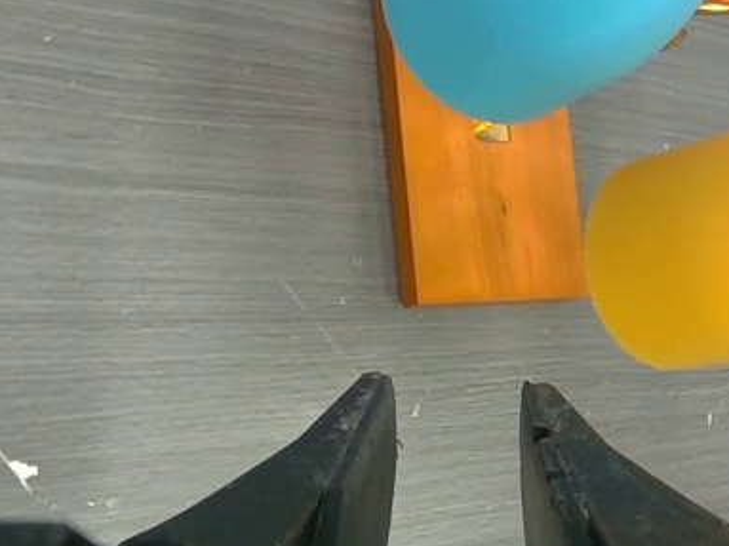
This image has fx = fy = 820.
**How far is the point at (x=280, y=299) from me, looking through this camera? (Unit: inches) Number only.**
16.6

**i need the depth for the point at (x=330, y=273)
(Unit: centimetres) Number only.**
43.4

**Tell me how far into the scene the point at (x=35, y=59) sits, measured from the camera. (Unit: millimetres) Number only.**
389

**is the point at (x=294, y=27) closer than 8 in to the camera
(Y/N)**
N

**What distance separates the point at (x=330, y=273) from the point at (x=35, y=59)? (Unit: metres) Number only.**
0.166

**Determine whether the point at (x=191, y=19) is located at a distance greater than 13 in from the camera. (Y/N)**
Y

